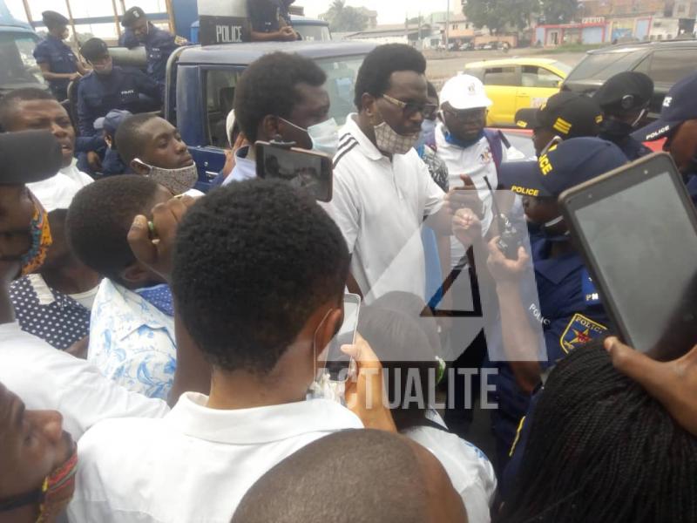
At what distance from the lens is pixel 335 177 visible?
2.19 m

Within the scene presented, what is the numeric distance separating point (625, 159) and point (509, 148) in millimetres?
2248

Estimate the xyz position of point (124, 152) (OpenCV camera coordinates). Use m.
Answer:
(-1.21, -0.59, 2.98)

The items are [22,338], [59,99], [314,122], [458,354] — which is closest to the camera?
[22,338]

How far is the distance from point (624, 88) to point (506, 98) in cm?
827

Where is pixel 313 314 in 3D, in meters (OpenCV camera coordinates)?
(-0.06, 0.09, 0.95)

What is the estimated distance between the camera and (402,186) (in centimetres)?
238

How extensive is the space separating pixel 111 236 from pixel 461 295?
5.66ft

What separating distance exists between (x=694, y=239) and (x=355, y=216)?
1.35m

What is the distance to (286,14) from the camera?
5457 millimetres

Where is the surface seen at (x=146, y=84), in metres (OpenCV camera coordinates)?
(-2.02, -1.76, 5.52)

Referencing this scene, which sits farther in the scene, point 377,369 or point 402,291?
point 402,291

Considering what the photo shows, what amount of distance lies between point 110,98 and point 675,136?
187 inches

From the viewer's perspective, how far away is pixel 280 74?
2.18 m

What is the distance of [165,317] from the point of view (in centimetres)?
151

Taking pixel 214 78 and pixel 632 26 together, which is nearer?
pixel 214 78

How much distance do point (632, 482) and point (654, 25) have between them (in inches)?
1822

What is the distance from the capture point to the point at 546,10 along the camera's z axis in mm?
45625

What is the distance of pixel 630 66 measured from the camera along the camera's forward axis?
8641mm

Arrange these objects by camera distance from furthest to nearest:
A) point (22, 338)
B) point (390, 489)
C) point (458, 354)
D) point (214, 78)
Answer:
1. point (214, 78)
2. point (458, 354)
3. point (22, 338)
4. point (390, 489)

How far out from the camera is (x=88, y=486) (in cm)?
98

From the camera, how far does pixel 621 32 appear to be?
137ft

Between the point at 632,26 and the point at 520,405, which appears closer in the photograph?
the point at 520,405
